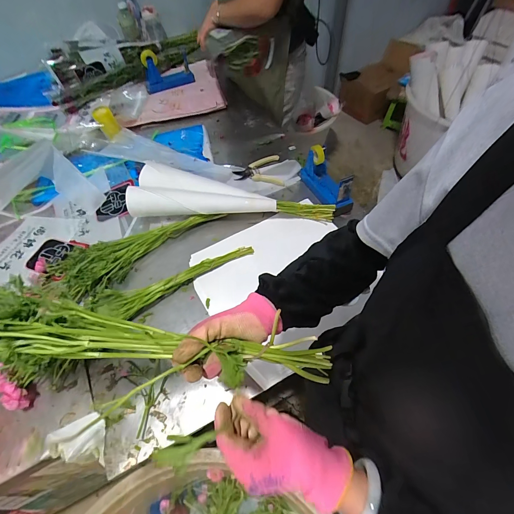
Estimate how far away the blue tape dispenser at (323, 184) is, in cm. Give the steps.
Opposite edges: (306, 159), (352, 206)
Physical size parallel to the image plane ≈ 19.1 cm
Size in the image = sqrt((352 - 306)^2 + (206 - 159)^2) = 66 px
Focal length ≈ 290 px
Depth = focal length * physical size / size in the image = 290 * 19.1 / 66 = 83.9 cm
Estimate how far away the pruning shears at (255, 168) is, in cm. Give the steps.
Opposite edges: (234, 179), (281, 180)
Physical size parallel to the image plane ≈ 15.3 cm
Size in the image = sqrt((281 - 234)^2 + (180 - 179)^2) = 47 px
Depth = focal length * physical size / size in the image = 290 * 15.3 / 47 = 94.4 cm
